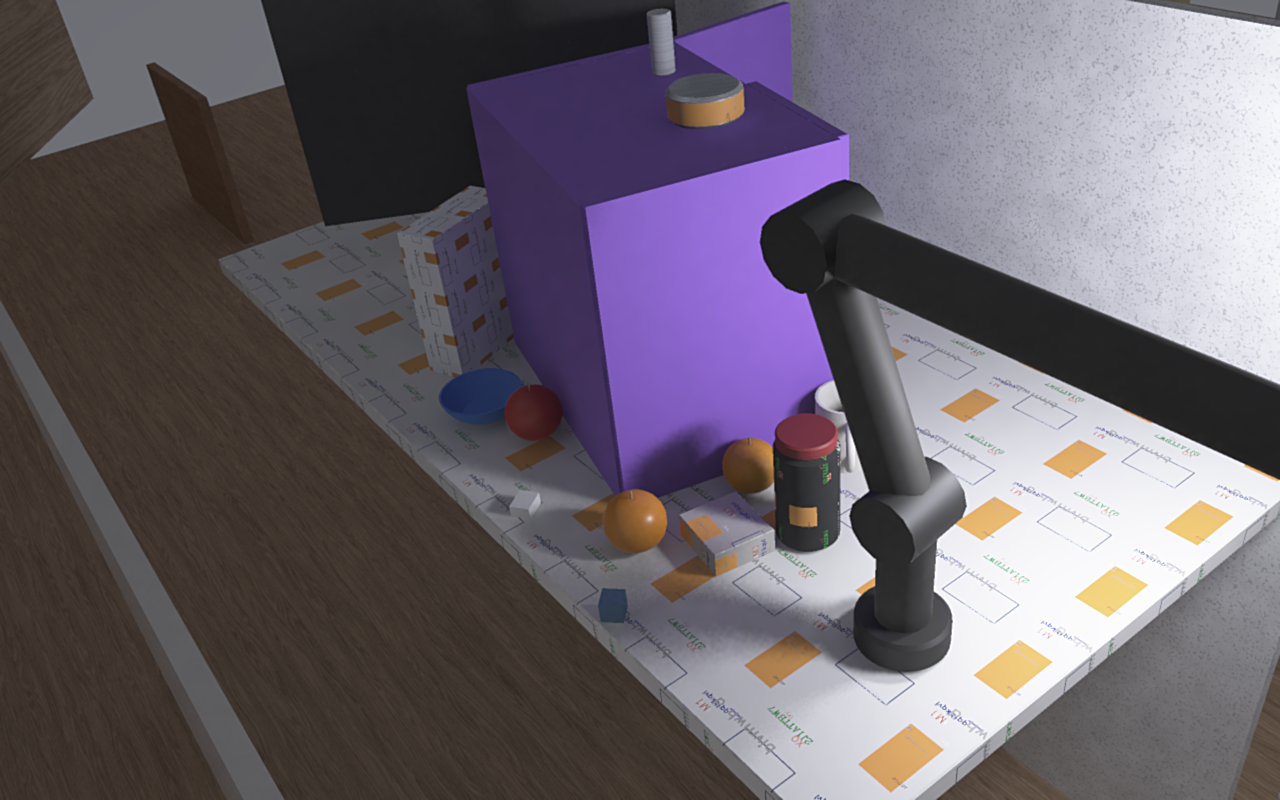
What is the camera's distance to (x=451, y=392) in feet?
4.841

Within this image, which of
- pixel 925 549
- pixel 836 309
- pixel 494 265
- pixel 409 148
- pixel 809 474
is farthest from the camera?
pixel 409 148

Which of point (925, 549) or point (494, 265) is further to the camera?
point (494, 265)

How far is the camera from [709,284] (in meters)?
1.168

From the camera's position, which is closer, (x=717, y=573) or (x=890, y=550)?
(x=890, y=550)

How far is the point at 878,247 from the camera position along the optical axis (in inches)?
33.52

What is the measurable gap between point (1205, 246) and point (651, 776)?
125.5 centimetres

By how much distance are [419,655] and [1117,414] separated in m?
1.455

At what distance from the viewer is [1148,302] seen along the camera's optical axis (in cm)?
132.7

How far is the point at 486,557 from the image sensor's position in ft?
8.108

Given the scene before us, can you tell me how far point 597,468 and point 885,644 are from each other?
0.443m

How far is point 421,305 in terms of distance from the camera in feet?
4.927

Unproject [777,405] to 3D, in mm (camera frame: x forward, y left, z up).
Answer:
(1291, -159, -6)

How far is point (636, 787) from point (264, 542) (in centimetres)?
113.6

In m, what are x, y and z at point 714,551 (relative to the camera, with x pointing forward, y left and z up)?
(1.161, -0.078, -0.158)

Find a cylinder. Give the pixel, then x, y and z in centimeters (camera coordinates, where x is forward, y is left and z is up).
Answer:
[661, 42], at (133.7, -2.6, 42.9)

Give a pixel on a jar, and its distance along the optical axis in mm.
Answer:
(807, 482), 1130 mm

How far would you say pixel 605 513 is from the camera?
1.200m

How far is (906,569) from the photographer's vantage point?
0.993 meters
